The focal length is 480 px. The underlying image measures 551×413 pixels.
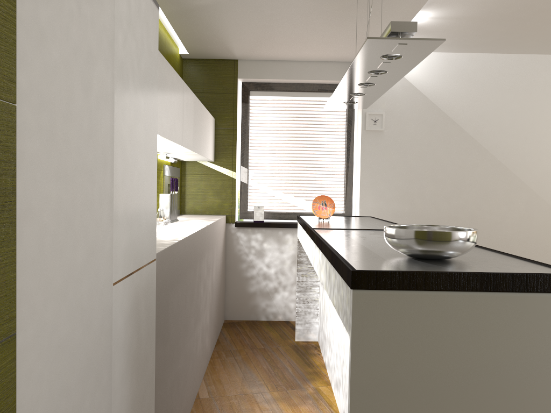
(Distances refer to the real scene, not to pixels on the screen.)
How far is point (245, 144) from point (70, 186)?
13.1ft

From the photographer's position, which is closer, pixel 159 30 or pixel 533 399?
pixel 533 399

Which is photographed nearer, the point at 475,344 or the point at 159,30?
the point at 475,344

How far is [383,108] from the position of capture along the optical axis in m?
4.76

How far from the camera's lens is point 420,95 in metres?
4.75

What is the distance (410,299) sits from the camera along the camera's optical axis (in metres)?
1.34

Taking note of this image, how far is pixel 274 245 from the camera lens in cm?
491

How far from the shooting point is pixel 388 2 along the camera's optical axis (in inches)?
130

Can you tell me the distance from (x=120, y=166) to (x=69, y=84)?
409mm

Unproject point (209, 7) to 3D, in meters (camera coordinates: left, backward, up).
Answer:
(0.48, -3.45, 1.44)

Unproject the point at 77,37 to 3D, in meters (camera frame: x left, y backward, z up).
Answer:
(0.46, -1.12, 0.40)

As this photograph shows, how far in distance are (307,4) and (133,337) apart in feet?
8.66

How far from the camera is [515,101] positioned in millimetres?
4762

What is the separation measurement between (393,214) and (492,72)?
1.72 m

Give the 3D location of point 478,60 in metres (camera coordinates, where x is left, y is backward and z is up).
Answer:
(-2.01, -4.74, 1.45)

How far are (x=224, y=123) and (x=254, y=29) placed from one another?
1172 millimetres

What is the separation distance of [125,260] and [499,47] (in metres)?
4.32

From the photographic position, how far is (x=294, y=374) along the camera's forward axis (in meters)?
3.51

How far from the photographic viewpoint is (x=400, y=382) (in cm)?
135

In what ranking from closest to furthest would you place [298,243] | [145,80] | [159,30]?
1. [145,80]
2. [159,30]
3. [298,243]

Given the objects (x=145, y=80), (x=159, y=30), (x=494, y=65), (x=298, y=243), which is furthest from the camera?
(x=494, y=65)

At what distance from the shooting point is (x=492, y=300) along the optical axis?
4.39ft

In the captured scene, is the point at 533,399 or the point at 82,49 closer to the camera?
the point at 82,49
